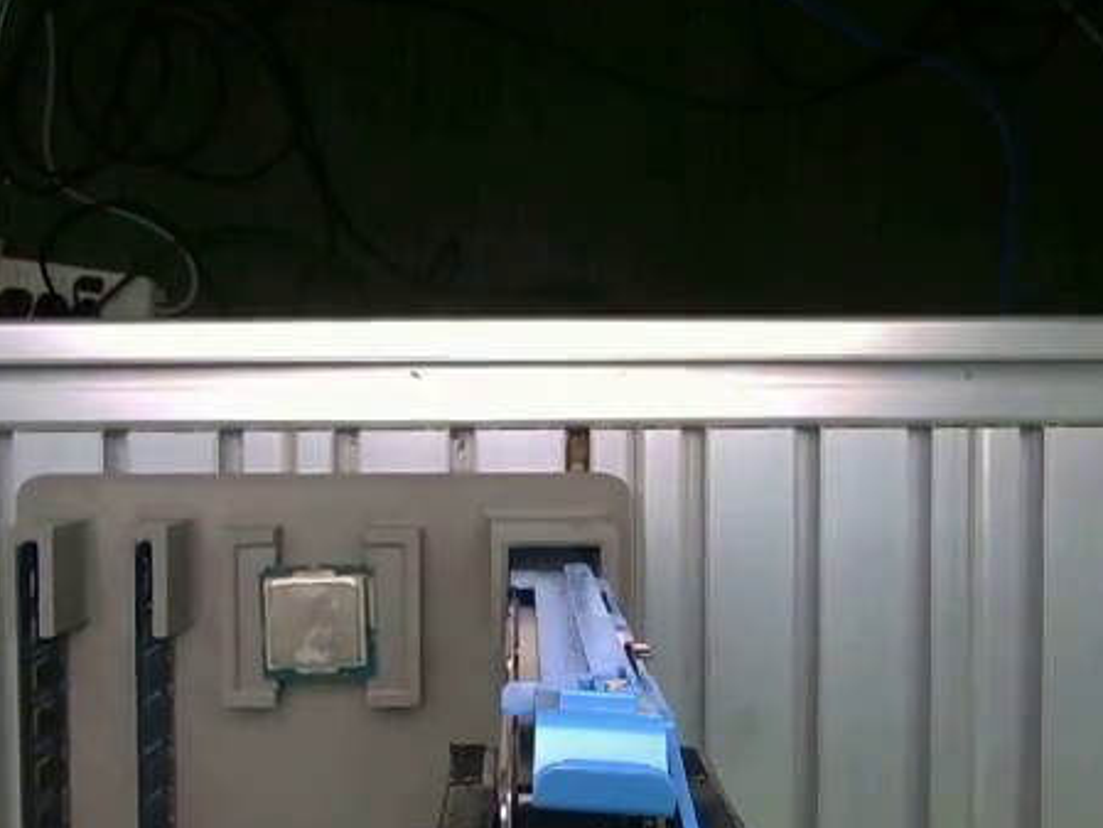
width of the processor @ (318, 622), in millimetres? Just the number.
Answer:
35
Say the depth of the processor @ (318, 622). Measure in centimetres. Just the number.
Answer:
31.6
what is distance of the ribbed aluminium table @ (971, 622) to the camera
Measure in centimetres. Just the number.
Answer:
34.1
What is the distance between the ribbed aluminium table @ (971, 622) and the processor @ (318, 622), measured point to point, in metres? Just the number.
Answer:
0.226
